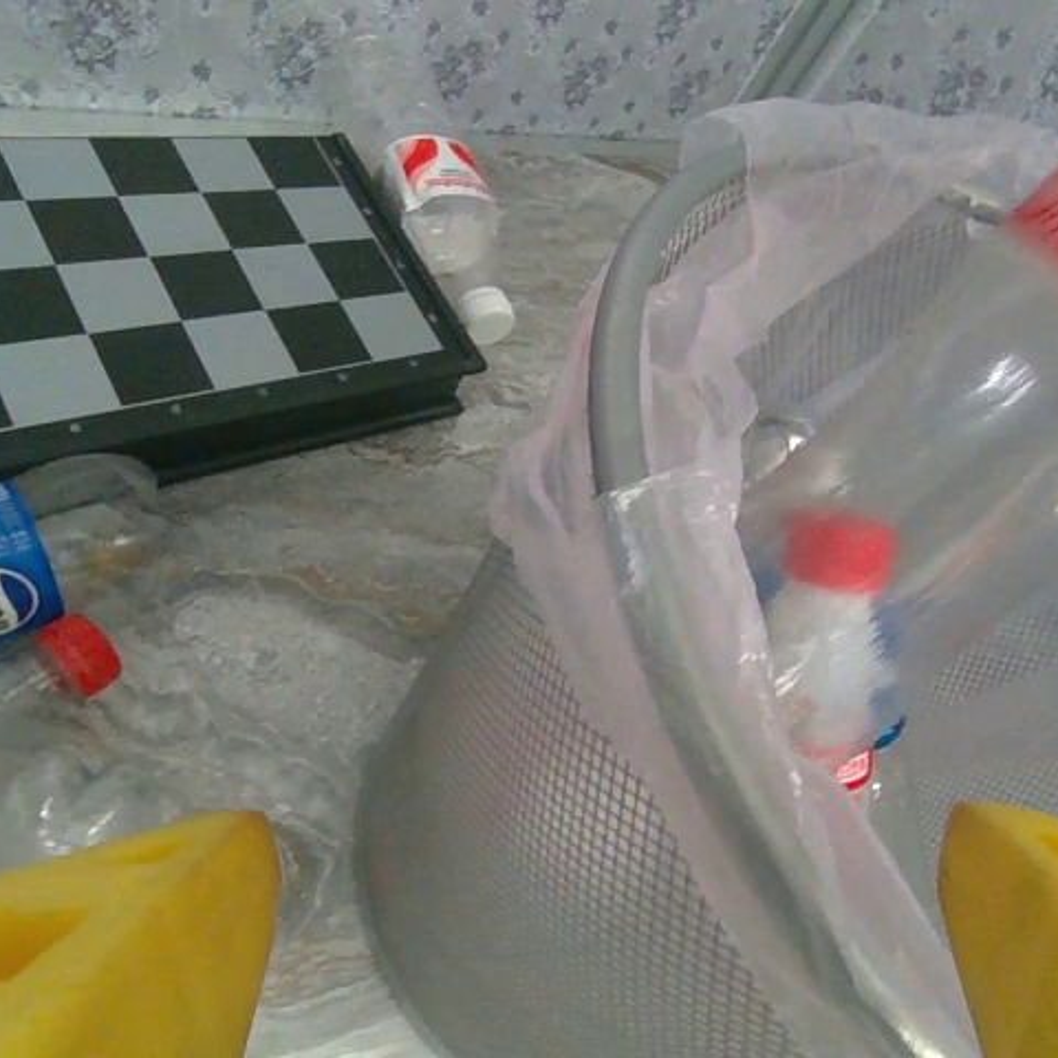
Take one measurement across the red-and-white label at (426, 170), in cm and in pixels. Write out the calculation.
True span: about 5.4 cm
Endpoints: (387, 177), (476, 163)
Span in pixels = sqrt((476 - 387)^2 + (177 - 163)^2) = 90 px
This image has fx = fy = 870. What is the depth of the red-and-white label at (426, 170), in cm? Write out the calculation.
Distance = focal length * true span / span in pixels = 870 * 5.4 / 90 = 52.2 cm
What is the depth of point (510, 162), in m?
0.638
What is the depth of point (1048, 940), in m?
0.071
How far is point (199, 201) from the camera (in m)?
0.434
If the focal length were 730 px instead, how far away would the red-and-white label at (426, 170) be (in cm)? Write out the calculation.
Distance = focal length * true span / span in pixels = 730 * 5.4 / 90 = 43.8 cm
